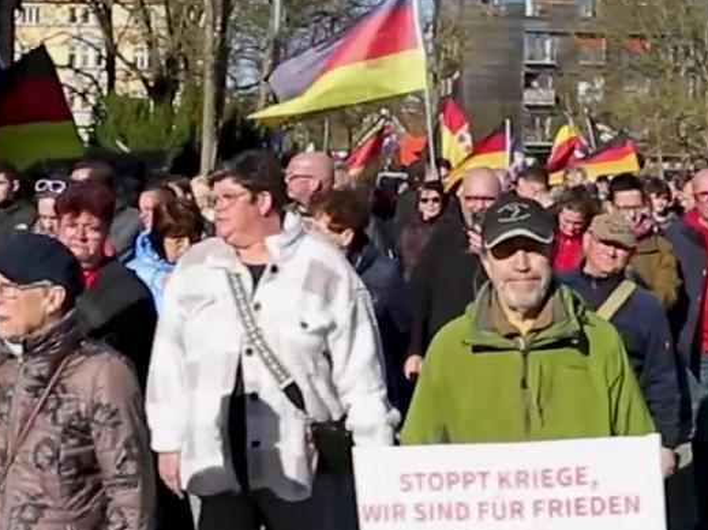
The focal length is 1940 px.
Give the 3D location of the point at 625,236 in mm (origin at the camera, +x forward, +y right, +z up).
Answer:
(8257, 1146, 122)

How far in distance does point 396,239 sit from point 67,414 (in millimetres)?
8689

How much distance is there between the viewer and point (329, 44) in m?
11.9

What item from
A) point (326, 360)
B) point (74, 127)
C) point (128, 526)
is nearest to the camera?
point (128, 526)

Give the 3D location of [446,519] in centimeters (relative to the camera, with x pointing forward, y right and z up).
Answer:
(491, 23, -64)

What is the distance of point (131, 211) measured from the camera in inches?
366

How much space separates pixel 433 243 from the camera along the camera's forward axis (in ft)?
32.0

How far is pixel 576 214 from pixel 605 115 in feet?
166

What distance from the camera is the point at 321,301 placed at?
6.21 m

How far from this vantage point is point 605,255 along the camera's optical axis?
8.21 m

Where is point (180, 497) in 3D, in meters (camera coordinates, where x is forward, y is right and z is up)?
(7.09, -0.63, -0.85)

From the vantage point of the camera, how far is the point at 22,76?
7.80m

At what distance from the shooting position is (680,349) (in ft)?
32.3

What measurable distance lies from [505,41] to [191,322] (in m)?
19.2

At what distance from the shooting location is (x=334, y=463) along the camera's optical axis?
21.8 feet

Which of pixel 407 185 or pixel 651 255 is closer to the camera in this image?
pixel 651 255

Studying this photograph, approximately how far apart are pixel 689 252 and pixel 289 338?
4.28 m

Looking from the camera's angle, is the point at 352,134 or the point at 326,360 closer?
the point at 326,360

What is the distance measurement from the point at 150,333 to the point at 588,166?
11.2m

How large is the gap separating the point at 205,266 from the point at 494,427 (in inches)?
58.5

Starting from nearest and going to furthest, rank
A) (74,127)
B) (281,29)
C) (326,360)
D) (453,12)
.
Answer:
1. (326,360)
2. (74,127)
3. (281,29)
4. (453,12)

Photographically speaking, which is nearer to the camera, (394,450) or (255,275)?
(394,450)

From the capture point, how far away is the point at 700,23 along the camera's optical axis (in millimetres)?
57600
